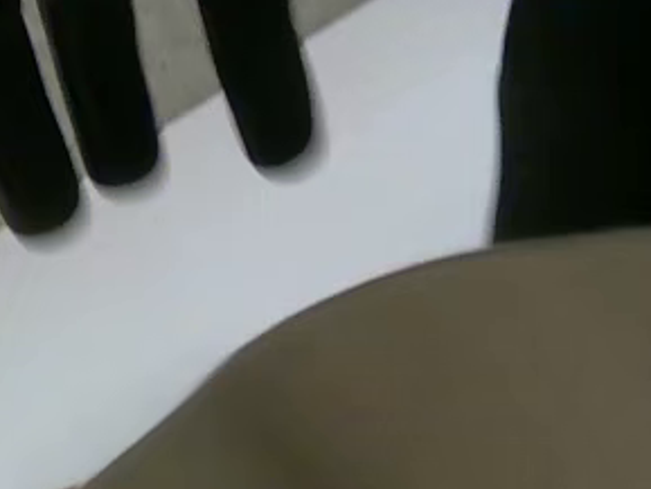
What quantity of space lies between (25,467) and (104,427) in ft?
0.120

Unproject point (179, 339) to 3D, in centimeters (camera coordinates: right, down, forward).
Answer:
(-6.4, 4.1, 37.9)

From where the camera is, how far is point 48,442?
0.352 meters

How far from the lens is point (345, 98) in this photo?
536 mm

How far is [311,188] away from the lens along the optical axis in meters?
0.452

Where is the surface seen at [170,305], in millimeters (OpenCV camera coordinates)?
(-73, 28, 408)

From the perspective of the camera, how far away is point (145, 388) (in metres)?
0.357

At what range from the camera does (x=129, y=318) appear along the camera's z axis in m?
0.412

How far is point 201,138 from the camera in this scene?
584mm

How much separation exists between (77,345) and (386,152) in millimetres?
180

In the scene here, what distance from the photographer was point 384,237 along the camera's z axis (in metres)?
0.385

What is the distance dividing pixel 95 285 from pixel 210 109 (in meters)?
0.212

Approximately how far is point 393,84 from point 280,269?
173 millimetres

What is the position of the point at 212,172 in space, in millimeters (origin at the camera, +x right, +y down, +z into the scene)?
(-67, -42, 523)

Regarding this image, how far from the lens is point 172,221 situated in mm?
487

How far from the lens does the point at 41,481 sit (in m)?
0.332
